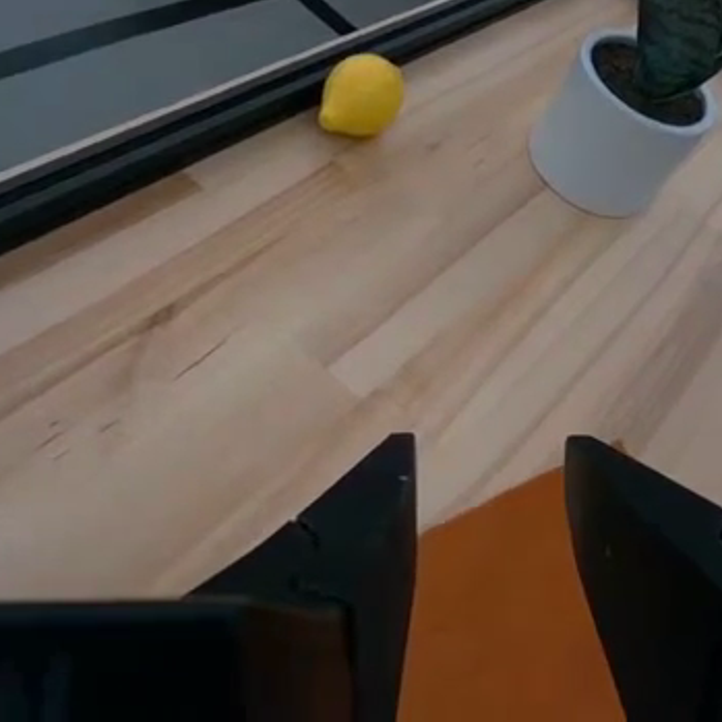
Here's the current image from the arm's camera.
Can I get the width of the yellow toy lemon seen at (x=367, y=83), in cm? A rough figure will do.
My estimate is 5cm.
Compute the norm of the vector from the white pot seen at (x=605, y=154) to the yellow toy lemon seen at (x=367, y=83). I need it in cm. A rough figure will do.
My estimate is 15cm.
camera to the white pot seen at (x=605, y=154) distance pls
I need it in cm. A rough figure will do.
Depth: 40cm.
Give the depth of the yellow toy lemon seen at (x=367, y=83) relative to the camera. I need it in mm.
Around 383mm.
